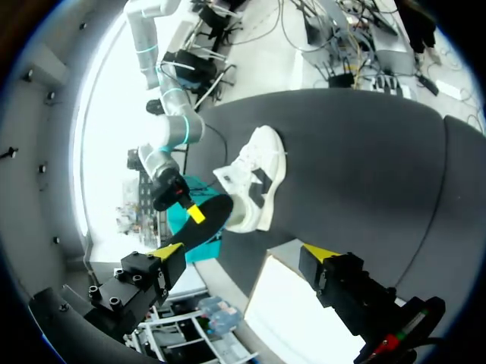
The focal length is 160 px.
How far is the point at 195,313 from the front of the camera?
1.961 m

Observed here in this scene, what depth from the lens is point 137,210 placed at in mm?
2875

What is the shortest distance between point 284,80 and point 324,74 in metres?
0.513

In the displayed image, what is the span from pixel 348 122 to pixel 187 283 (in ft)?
11.218

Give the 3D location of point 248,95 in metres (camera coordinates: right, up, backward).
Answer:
(0.066, 1.078, -1.702)

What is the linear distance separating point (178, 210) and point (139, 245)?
3.215 meters

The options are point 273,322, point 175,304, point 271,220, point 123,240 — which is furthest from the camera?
point 123,240

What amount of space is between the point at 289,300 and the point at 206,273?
2899 mm

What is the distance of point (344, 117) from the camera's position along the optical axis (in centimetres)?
26.1

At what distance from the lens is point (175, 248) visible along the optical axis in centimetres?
9.2

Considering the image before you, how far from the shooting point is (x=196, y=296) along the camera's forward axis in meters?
2.447

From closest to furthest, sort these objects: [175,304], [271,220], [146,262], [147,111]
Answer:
[146,262], [271,220], [175,304], [147,111]

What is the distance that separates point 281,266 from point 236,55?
284.2 centimetres

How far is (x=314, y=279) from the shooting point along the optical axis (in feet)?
0.262

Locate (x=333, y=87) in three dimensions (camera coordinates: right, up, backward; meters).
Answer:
(0.605, 0.670, -0.803)

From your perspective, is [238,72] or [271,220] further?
[238,72]

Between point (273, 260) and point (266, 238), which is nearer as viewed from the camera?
point (273, 260)

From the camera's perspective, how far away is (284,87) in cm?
126.9

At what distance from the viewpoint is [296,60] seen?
109.3 cm

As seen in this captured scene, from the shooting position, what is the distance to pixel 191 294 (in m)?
2.397

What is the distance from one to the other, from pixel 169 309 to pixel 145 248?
5.009 ft

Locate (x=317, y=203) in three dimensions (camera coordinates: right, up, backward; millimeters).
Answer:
(161, -38, -320)

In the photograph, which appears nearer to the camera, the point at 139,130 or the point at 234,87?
the point at 234,87
